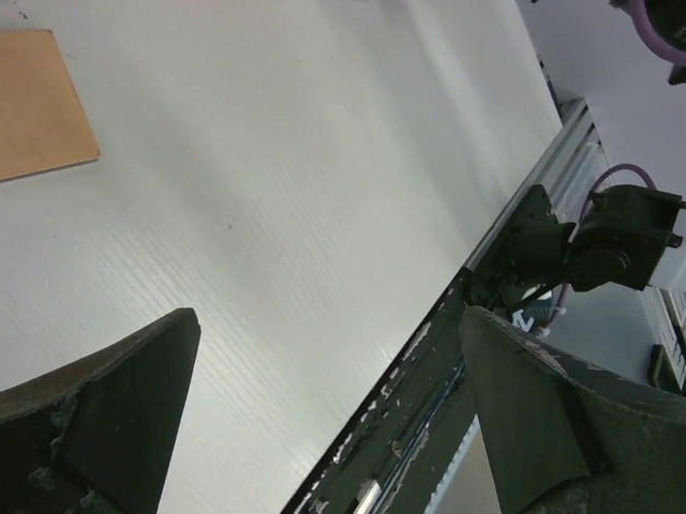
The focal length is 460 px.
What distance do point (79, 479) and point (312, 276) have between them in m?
0.26

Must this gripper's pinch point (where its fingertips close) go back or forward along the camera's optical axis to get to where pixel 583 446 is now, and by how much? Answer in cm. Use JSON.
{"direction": "back", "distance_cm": 7.1}

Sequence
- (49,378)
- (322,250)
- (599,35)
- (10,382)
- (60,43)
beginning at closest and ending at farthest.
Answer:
(49,378) < (10,382) < (60,43) < (322,250) < (599,35)

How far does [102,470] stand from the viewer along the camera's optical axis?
0.09 meters

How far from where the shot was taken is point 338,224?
35.7 cm

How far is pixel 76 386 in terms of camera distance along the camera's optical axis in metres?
0.08

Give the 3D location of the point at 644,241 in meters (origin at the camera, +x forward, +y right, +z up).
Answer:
(0.380, 0.246, 0.013)

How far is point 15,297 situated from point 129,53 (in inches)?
5.85

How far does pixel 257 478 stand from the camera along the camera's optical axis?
0.30m

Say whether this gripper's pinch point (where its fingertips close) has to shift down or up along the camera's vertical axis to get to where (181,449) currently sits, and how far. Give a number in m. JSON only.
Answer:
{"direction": "down", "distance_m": 0.094}

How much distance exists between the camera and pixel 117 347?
10.5cm

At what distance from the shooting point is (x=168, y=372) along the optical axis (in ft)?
0.39

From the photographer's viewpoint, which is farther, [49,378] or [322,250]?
[322,250]

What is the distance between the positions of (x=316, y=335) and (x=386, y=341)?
72mm

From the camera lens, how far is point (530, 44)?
570mm

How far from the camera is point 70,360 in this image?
0.773ft

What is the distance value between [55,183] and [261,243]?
0.409ft

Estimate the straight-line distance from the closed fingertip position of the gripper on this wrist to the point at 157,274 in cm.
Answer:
15.7

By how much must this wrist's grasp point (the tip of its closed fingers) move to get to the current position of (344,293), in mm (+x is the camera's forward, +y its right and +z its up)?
(207, 6, -9)

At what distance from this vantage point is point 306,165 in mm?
340

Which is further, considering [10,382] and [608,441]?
[10,382]

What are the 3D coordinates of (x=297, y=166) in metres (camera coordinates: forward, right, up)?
(0.335, -0.033, 0.066)

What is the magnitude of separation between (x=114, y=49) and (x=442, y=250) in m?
0.31

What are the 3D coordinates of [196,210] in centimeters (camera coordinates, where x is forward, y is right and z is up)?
(28.4, -9.1, 2.9)

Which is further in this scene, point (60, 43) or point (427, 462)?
point (427, 462)

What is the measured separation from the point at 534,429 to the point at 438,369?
13.15 inches

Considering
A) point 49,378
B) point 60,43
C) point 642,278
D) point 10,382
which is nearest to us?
point 49,378
